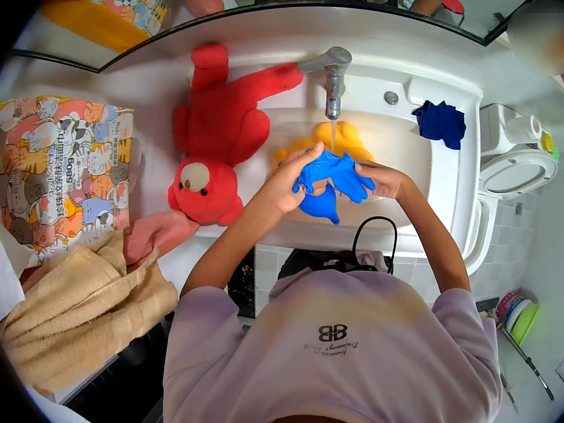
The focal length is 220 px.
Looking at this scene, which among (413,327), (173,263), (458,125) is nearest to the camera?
(413,327)

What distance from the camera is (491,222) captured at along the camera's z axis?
67.0 centimetres

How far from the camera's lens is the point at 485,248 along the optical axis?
2.264 ft

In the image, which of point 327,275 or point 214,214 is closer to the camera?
point 327,275

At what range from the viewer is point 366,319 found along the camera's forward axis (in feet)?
0.76

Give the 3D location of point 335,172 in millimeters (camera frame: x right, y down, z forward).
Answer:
(73, -54, 289)

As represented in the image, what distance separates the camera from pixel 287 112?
57.6cm

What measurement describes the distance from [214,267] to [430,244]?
0.34 meters

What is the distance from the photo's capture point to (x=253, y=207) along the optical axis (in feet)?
0.95

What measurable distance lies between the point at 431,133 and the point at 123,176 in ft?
2.10

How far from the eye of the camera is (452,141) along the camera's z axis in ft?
1.32

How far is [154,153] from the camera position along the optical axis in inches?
17.54

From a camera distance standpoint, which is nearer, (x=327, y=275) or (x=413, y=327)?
(x=413, y=327)

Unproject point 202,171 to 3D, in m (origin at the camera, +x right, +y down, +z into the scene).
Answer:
(-0.177, -0.086, 0.451)

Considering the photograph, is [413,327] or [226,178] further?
[226,178]

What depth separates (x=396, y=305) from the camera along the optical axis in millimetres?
238

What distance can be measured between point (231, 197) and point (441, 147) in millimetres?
542

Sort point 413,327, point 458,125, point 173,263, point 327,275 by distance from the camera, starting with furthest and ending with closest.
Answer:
point 173,263 > point 458,125 > point 327,275 > point 413,327

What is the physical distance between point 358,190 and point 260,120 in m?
0.25

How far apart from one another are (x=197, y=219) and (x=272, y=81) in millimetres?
360

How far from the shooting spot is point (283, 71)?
1.380 ft

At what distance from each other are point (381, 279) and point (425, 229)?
0.370ft

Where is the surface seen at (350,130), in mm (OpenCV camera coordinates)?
(178, -213, 522)
